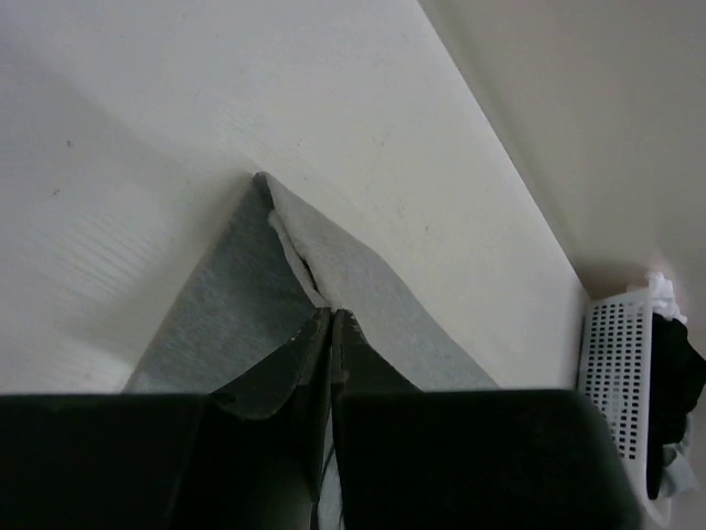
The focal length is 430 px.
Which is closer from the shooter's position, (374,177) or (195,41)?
(195,41)

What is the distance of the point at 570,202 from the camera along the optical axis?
645 millimetres

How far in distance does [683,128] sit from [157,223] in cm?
56.5

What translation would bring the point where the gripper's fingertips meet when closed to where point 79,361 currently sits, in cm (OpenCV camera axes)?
(-11.9, 2.6, 5.0)

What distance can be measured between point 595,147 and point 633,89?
0.294 feet

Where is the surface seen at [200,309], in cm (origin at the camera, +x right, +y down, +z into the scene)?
(-8.2, 2.2, 24.3)

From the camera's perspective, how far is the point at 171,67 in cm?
24.0

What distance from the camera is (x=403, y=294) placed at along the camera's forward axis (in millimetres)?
375

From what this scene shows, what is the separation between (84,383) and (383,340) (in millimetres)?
215

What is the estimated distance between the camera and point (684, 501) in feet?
2.33

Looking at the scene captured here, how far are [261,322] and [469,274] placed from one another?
272 mm

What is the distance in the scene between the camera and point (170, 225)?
23.4cm

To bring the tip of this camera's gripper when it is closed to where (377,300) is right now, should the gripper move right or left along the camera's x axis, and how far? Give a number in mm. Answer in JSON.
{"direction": "right", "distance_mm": 31}

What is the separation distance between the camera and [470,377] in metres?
0.45

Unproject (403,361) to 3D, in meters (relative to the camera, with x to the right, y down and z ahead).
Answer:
(0.050, 0.077, 0.366)

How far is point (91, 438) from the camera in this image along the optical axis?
0.105ft

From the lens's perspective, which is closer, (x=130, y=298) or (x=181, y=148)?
(x=130, y=298)

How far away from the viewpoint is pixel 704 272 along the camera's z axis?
2.185 ft

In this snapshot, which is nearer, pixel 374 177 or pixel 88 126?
pixel 88 126

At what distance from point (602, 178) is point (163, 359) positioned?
600 millimetres

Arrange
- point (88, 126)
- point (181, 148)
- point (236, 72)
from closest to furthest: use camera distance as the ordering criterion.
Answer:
point (88, 126), point (181, 148), point (236, 72)

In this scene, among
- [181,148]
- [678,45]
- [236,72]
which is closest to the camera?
[181,148]

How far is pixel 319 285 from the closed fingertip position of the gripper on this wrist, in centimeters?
14.8

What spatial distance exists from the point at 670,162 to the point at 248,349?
560 mm

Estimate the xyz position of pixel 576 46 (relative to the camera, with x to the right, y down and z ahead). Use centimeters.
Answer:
(24.4, -23.7, 44.9)

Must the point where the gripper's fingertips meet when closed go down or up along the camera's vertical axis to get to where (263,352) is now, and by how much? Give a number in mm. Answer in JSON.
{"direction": "down", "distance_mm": 35}

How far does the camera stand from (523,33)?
457 millimetres
